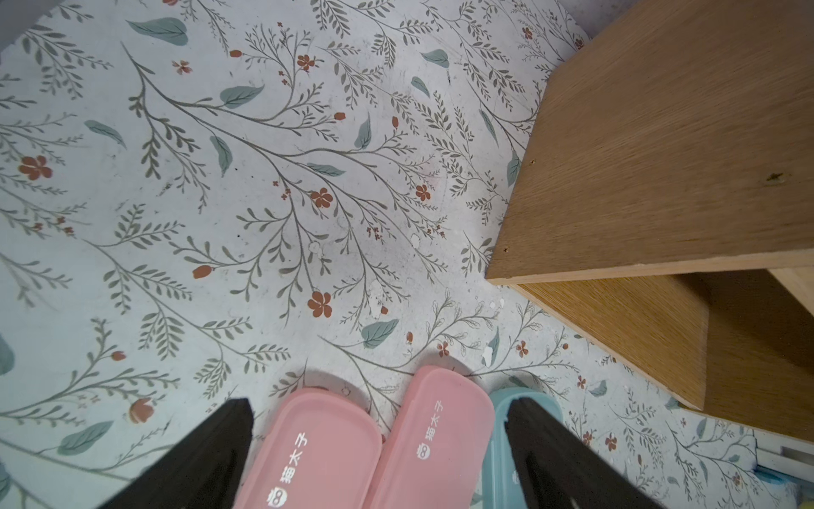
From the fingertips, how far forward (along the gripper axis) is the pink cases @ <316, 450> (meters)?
0.043 meters.
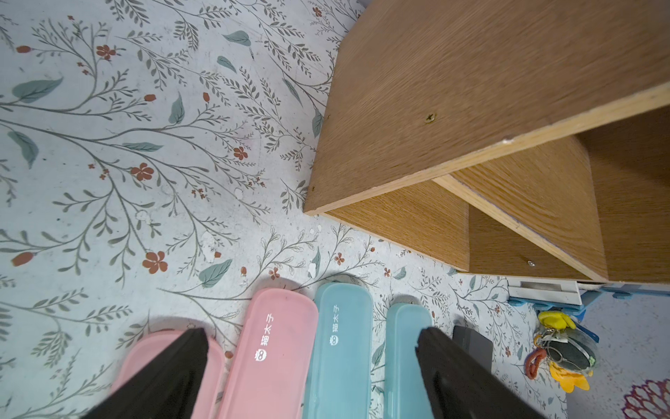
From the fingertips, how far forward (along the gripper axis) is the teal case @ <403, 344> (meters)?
0.134 meters.
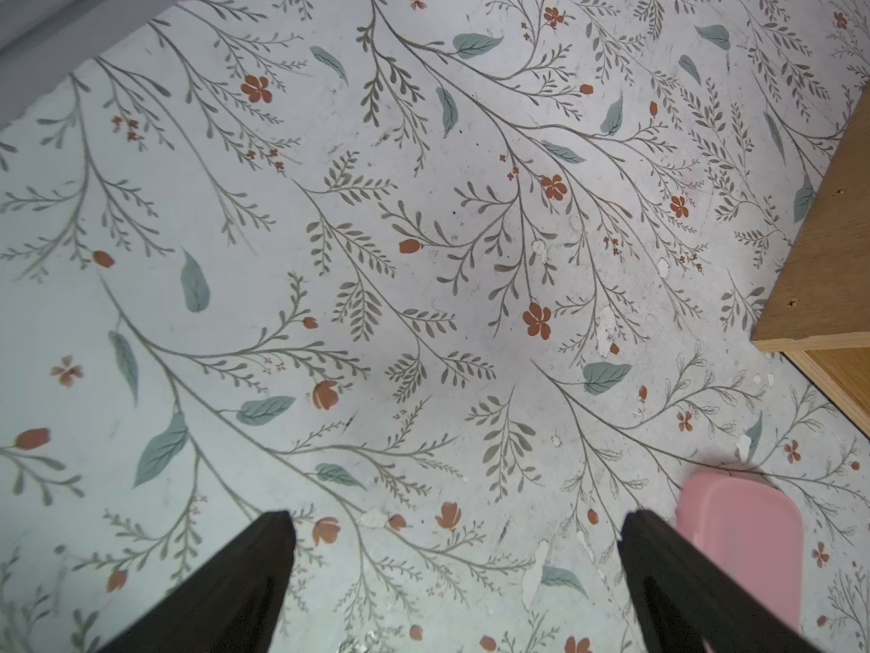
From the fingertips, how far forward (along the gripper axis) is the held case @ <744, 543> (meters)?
0.072 meters.
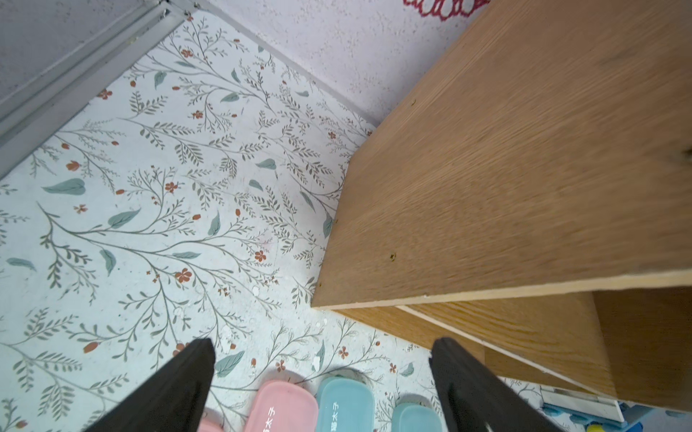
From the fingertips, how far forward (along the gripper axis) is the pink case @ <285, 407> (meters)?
0.082 meters.
